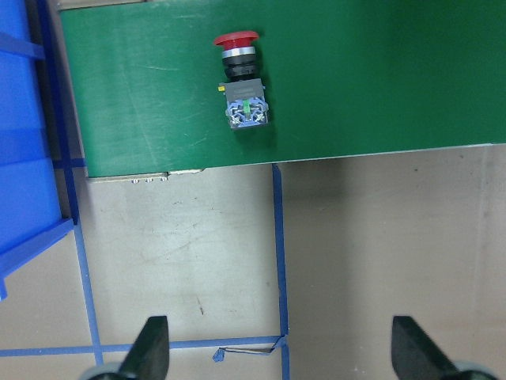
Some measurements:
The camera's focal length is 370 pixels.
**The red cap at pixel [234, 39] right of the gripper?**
nope

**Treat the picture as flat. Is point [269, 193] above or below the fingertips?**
above

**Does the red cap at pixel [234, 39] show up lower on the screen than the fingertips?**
nope

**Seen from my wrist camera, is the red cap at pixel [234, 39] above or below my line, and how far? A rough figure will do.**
up 0.17 m

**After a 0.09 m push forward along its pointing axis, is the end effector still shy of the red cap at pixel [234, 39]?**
yep

